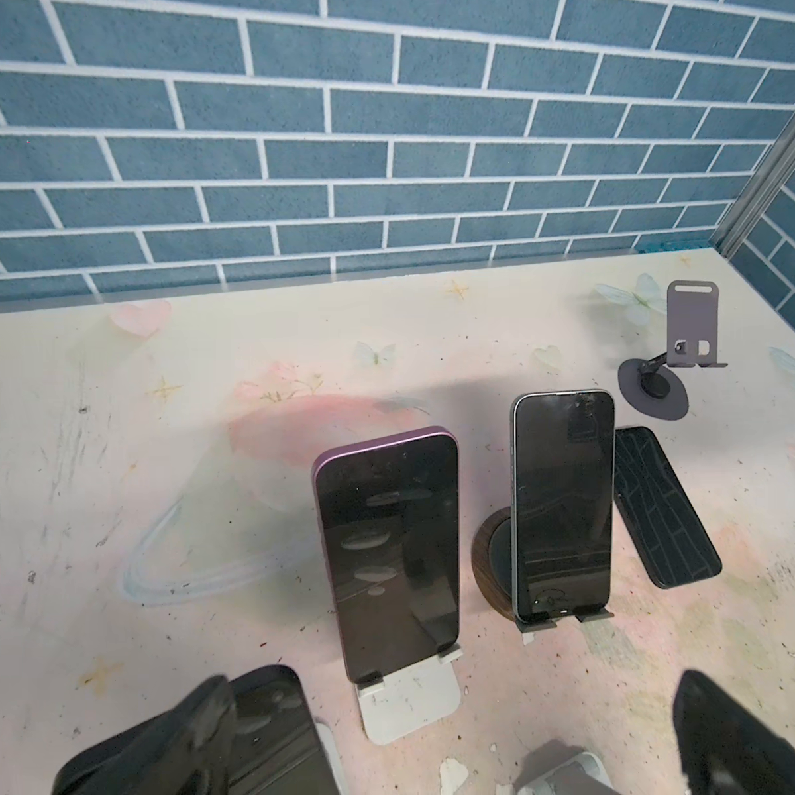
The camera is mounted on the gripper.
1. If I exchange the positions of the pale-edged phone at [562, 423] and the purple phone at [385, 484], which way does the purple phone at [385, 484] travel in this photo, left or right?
right
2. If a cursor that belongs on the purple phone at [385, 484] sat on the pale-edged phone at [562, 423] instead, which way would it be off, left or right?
right
